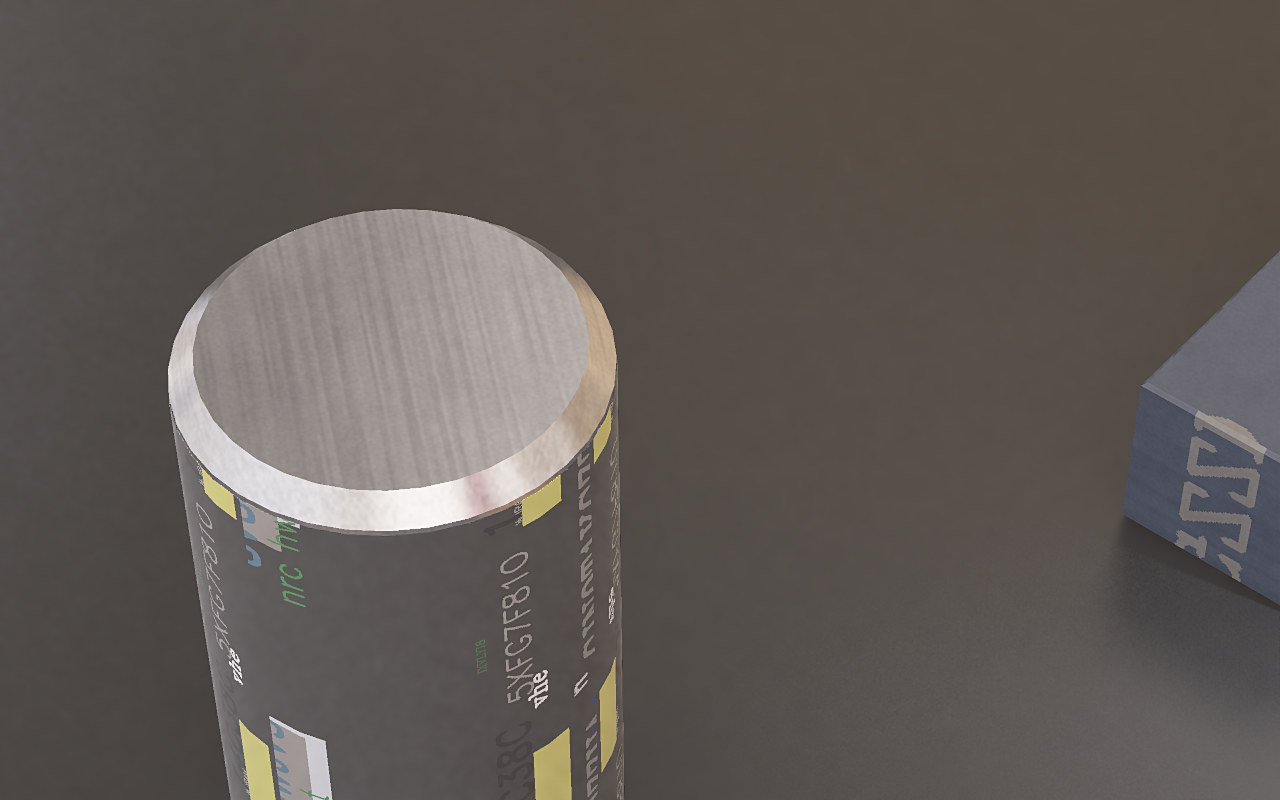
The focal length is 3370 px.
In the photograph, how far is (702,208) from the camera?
2.266ft

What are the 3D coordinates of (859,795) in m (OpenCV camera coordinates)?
(0.038, 0.069, 0.587)

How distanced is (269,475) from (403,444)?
1.9 centimetres

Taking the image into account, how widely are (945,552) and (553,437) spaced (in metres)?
0.162

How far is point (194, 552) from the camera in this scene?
20.09 inches

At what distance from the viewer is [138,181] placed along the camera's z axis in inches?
27.46

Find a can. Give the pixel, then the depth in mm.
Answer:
(406, 514), 473 mm

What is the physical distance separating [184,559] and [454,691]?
0.138 meters

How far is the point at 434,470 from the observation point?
475mm

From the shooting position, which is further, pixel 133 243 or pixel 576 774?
pixel 133 243

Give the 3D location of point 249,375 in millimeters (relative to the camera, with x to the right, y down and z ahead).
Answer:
(-57, -4, 488)

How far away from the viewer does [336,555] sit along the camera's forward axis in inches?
18.79

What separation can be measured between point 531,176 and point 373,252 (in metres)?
0.194

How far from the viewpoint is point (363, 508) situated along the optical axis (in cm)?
47.3

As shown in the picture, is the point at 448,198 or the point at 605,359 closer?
the point at 605,359

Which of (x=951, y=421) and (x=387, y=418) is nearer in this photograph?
(x=387, y=418)

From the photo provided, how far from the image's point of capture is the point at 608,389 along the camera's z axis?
0.491m

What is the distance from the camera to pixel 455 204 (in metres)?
0.692
